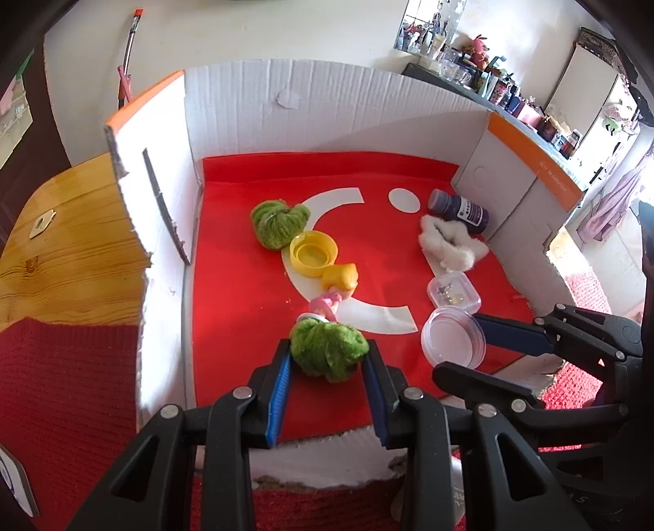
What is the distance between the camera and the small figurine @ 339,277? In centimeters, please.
approx. 14.1 centimeters
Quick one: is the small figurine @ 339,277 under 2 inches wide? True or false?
true
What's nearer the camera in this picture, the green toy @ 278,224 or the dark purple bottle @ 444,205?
the green toy
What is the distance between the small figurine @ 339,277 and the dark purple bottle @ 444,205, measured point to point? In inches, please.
approx. 5.1 inches
